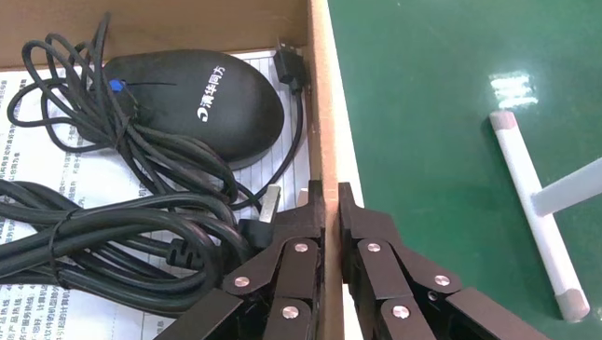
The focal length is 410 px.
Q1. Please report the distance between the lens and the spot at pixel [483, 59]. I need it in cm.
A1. 110.7

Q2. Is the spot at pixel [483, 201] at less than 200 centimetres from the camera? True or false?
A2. true

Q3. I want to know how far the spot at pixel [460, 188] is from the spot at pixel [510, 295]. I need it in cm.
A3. 26.8

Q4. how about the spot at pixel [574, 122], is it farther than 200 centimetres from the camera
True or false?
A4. false

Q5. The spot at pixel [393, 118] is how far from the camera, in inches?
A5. 40.8

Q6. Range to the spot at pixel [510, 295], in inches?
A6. 35.2

